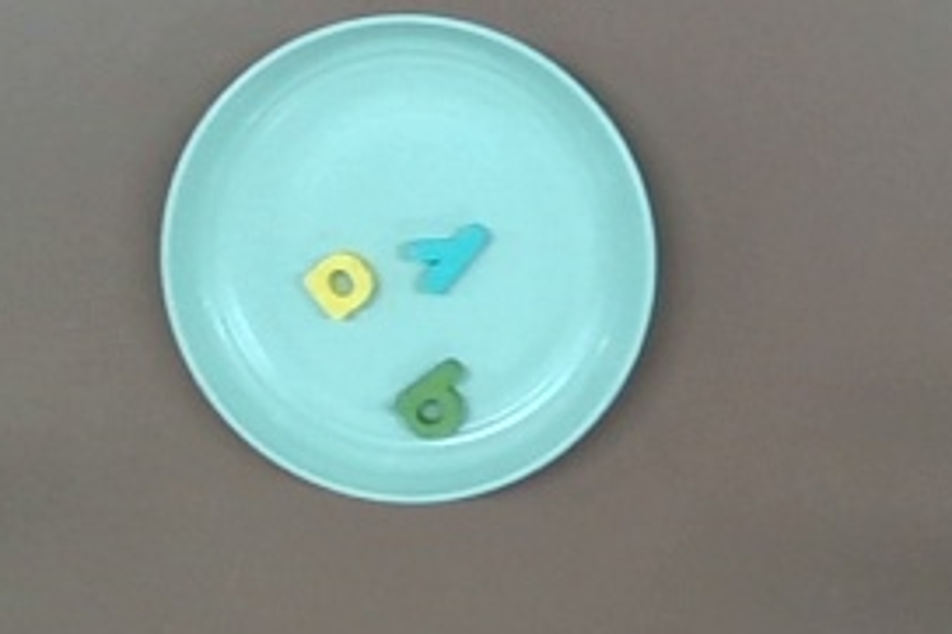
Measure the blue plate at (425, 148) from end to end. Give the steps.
Real span ≈ 20.0 cm
Edge pixels: (162, 260), (656, 260)
Span in pixels = 656 - 162 = 494 px
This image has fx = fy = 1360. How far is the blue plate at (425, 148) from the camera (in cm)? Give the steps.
Distance from the camera = focal length * real span / span in pixels = 1360 * 20.0 / 494 = 55.1 cm
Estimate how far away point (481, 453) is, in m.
0.565
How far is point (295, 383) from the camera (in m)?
0.571
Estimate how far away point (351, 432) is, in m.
0.570
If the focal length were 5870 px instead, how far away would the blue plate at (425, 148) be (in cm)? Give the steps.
Distance from the camera = focal length * real span / span in pixels = 5870 * 20.0 / 494 = 237.7 cm
